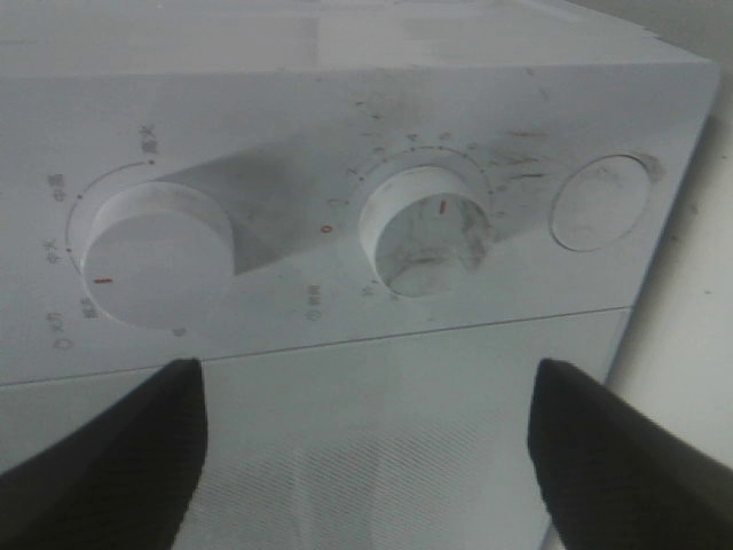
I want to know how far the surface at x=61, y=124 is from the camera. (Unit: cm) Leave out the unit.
13.8
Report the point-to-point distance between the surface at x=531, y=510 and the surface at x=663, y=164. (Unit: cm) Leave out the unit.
18.5
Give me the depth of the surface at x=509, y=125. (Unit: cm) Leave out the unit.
16.5
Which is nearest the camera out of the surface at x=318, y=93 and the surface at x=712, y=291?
surface at x=318, y=93
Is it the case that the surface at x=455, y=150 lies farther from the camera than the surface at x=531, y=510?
No
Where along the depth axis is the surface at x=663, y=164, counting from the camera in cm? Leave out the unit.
18.6
